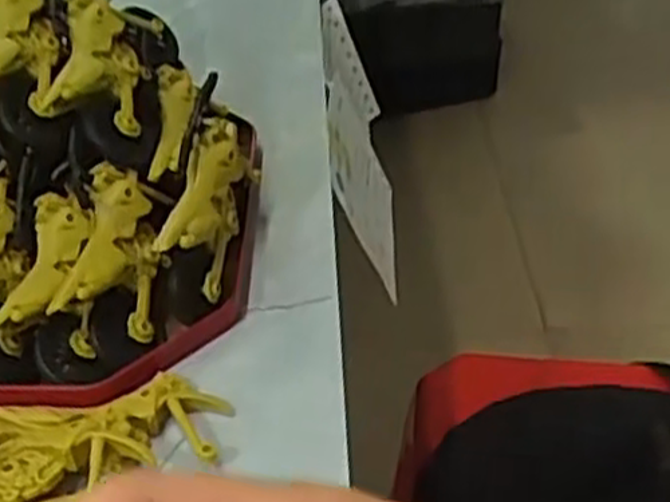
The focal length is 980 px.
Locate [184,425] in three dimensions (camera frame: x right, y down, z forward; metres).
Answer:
(-0.063, 0.072, 0.401)

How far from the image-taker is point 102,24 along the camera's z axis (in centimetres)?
48.0

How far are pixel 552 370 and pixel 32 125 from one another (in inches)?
20.39

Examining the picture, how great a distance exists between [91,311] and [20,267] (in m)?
0.044

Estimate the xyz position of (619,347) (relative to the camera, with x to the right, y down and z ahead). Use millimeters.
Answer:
(449, 154, 1595)

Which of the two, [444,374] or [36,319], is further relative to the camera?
[444,374]

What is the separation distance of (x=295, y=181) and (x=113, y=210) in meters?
0.128

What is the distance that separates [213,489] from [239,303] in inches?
10.79

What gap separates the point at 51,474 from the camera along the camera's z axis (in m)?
0.366

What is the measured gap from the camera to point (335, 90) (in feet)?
1.977

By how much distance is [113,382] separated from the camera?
41.0 cm

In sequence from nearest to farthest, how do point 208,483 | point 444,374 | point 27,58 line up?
point 208,483 → point 27,58 → point 444,374

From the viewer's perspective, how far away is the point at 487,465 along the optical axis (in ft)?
2.206

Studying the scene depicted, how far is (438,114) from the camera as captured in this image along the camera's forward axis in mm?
1843

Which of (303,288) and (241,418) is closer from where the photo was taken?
(241,418)

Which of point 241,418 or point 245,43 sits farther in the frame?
point 245,43

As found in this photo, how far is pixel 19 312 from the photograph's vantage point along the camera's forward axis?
40.5 centimetres

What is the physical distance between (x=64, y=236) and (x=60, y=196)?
0.022 meters

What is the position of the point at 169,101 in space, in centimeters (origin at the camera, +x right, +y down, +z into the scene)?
(-8.5, -7.7, 50.4)

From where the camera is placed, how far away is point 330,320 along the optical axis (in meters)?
0.450

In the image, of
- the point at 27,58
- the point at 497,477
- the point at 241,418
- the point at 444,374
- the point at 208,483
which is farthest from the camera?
the point at 444,374

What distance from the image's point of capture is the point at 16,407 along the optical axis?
1.330ft
